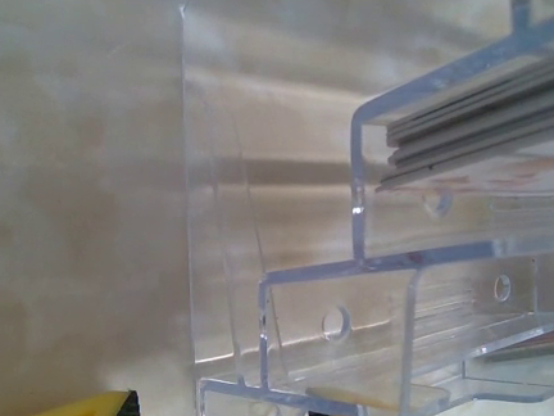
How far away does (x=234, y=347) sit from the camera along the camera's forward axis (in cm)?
11.1

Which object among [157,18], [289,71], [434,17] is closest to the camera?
[157,18]

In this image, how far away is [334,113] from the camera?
13.5 cm

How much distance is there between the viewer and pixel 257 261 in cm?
11.8

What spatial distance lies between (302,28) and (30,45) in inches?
2.63

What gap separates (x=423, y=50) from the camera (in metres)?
0.160

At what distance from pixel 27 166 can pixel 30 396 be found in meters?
0.041

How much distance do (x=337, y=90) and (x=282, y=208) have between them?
36mm

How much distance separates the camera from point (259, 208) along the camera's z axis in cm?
11.9

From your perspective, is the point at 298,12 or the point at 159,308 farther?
the point at 298,12

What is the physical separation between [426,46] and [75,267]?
12.4 centimetres

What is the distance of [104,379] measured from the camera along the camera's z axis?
0.305ft

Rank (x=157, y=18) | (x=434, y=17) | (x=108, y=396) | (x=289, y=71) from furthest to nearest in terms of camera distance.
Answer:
(x=434, y=17)
(x=289, y=71)
(x=157, y=18)
(x=108, y=396)

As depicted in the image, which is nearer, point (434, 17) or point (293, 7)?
point (293, 7)

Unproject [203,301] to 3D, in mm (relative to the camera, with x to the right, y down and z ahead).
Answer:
(-16, 20, 108)

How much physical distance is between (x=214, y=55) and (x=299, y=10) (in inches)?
1.15

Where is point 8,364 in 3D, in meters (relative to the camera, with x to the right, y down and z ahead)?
(-0.047, 0.027, 0.082)

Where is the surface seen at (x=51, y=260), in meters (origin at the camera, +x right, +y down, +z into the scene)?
(-0.041, 0.009, 0.087)

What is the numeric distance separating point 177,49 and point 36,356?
6.7 cm

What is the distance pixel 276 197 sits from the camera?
0.400ft

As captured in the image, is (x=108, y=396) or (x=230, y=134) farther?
(x=230, y=134)

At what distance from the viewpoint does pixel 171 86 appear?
104 mm

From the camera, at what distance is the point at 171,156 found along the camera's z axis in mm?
104
